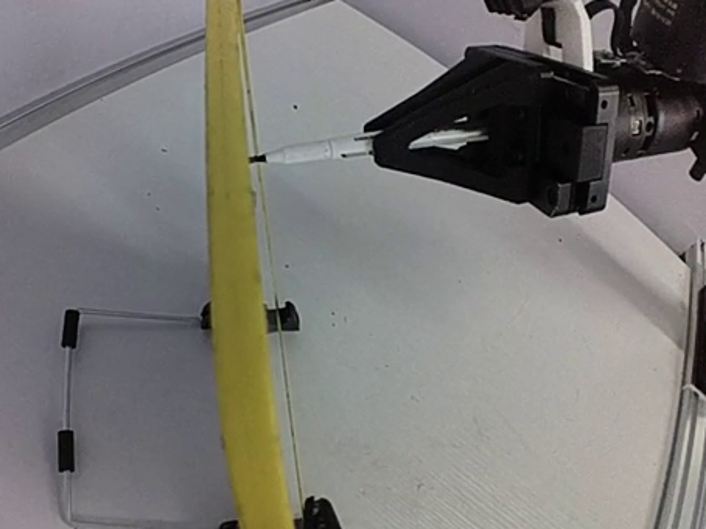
**Looking at the photo, should the gripper move up or down to decrease its distance from the marker located at 342,148?**
up

**the spot where the marker located at 342,148 is: what camera-relative move (left/right, up/down, forward/back) gets the whiteboard located at 487,350 there? (in centimetres) A rough figure will do.**
left by 15, up by 14 and back by 22

